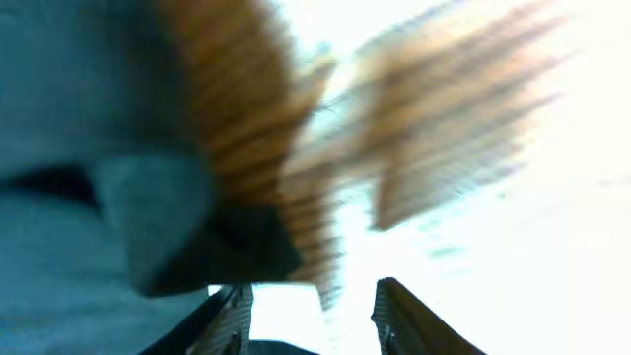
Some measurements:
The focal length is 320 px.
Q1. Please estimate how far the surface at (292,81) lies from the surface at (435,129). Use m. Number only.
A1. 0.046

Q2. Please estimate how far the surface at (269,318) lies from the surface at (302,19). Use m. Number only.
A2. 0.114

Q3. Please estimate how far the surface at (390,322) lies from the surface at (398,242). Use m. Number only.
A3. 0.035

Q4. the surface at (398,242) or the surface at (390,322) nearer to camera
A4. surface at (390,322)

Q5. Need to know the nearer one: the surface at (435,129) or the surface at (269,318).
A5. surface at (435,129)

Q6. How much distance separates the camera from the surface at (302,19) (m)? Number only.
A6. 0.092

